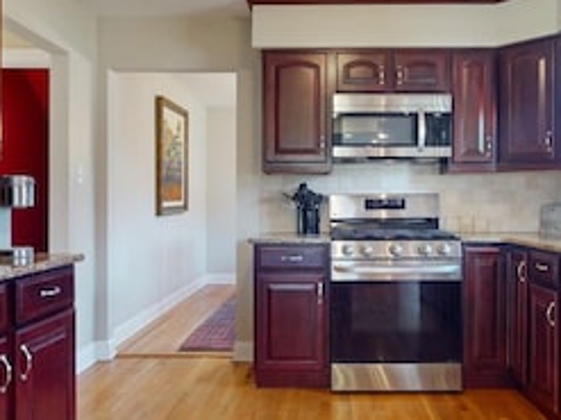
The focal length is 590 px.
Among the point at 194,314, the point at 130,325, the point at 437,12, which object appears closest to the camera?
the point at 437,12

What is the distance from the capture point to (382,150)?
12.0 ft

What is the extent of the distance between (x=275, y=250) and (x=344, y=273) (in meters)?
0.42

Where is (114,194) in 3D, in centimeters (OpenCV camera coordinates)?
(-118, -12, 433)

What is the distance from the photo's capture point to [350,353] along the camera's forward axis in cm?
338

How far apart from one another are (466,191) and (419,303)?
1014 millimetres

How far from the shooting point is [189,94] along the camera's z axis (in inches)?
269

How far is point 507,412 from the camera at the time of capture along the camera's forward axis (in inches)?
118

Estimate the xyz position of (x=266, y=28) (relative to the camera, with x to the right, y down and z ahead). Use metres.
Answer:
(-0.07, -1.15, 3.71)

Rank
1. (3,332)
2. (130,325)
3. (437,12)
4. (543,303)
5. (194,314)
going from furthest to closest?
(194,314) > (130,325) > (437,12) > (543,303) > (3,332)

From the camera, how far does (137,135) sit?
5.06 meters

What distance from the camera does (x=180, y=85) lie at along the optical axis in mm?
6375

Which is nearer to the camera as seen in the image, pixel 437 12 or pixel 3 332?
pixel 3 332

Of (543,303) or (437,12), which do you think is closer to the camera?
(543,303)

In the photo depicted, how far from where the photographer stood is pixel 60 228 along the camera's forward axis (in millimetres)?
3874

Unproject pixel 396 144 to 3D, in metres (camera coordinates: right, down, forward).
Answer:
(0.74, -0.42, 3.67)

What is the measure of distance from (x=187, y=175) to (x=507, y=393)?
4.52 meters

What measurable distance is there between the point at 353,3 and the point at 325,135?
847 mm

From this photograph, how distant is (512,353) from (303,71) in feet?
6.92

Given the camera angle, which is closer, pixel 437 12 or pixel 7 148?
pixel 437 12

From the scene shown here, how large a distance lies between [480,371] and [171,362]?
6.73 ft

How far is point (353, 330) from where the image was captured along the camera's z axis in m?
3.37

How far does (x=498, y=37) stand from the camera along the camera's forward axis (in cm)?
359
